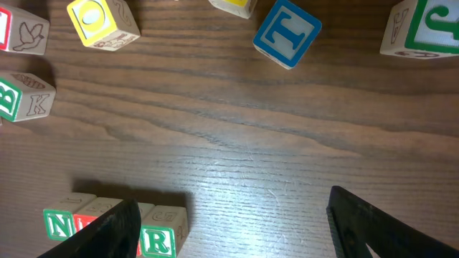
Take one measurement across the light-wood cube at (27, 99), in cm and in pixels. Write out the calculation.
Actual size ≈ 4.0 cm
Opposite edges: (27, 73), (27, 119)
Apparent size = 119 − 73 = 46 px
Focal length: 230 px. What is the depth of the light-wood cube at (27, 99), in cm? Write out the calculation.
Depth = focal length × actual size ÷ apparent size = 230 × 4.0 ÷ 46 = 20.0 cm
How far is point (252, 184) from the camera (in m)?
0.191
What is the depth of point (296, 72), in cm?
16.7
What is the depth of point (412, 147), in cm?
16.3
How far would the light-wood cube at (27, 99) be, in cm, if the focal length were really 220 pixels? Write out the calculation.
Depth = focal length × actual size ÷ apparent size = 220 × 4.0 ÷ 46 = 19.1 cm
